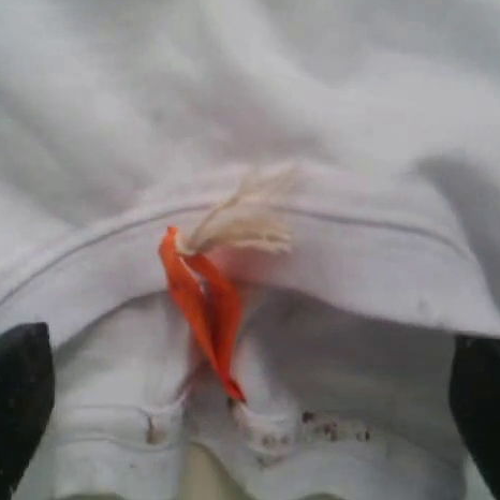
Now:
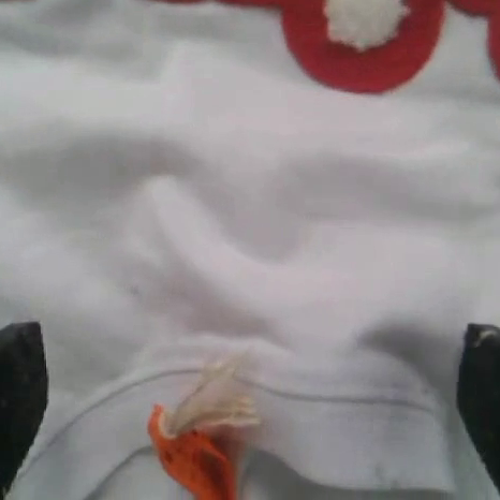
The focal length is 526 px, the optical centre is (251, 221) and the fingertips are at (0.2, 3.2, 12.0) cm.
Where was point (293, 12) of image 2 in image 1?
out of view
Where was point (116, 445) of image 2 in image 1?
[108, 290]
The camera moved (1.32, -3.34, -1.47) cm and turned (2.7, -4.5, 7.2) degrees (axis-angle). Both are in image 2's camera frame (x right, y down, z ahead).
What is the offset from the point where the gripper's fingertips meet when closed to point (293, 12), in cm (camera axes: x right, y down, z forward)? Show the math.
In image 1: out of view, so can't triangulate
Depth by eye ≈ 12.9 cm
Right of the camera = (x - centre x) * depth / focal length = (293 - 251) * 12.9 / 526 = 1.0 cm
Down from the camera = (y - centre y) * depth / focal length = (12 - 221) * 12.9 / 526 = -5.1 cm
Offset = (right, down, depth) - fingertips = (1.0, -5.1, 12.9) - (0.2, 3.2, 12.0) = (0.8, -8.3, 0.9) cm
If I closed now, would that point be between the fingertips? no
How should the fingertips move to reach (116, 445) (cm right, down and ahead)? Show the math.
In image 1: (108, 290)
Lens distortion: small
Without the rotation = (108, 290) rotated by (-2.7, 4.5, -7.2) degrees = (162, 329)
Disparity in y = 329 - 445 = -116 px
Pixels from centre = 329 - 221 = 108 px
Depth = (focal length * move down - pixels from centre * move ahead) / disparity = (526 * (-3.34) - 108 * (-1.47)) / (-116) = (-1756.84 - (-158.76)) / (-116) = -1598.08 / (-116) = 13.8 cm
Right of the camera = (x - centre x) * depth / focal length = (116 - 251) * 13.8 / 526 = -3.5 cm
Down from the camera = (y - centre y) * depth / focal length = (445 - 221) * 13.8 / 526 = 5.9 cm
Offset = (right, down, depth) - fingertips = (-3.5, 5.9, 13.8) - (0.2, 3.2, 12.0) = (-3.7, 2.7, 1.8) cm
If I closed now, would that point be between the fingertips? no
